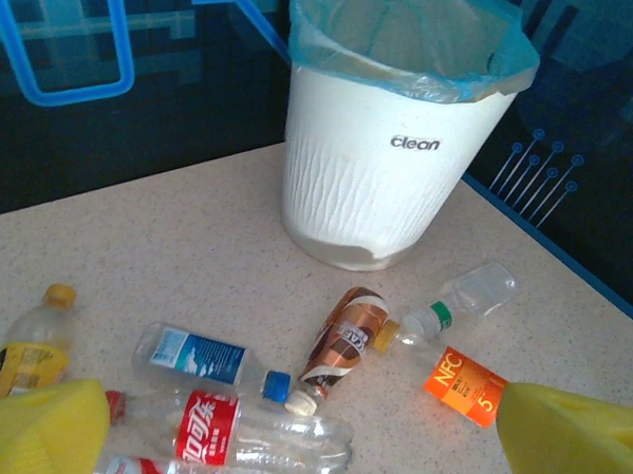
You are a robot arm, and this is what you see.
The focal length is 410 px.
In this photo, which way should my eyes move to go from the blue-label bottle seen at (196, 355) to the brown bottle seen at (346, 338), left or right?
(A) left
(B) right
(B) right
If this image were rotated 180 degrees, which side of the gripper would the blue-label bottle seen at (196, 355) be on, right or left?
(A) right
(B) left
(A) right
If the brown bottle seen at (346, 338) should be pushed away from the yellow bottle seen at (25, 354), do the fingers go on its right or left side in the camera image?
(A) right
(B) left
(B) left
